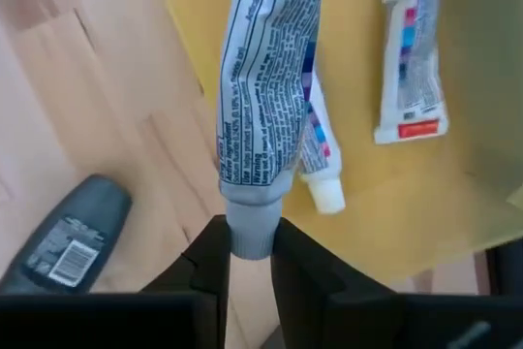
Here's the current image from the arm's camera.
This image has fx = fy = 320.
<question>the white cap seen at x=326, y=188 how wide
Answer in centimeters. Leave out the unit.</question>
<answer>1.7</answer>
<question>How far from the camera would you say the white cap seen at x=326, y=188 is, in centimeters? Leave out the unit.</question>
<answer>17.4</answer>
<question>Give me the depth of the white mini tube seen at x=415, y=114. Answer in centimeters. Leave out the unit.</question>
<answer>17.0</answer>
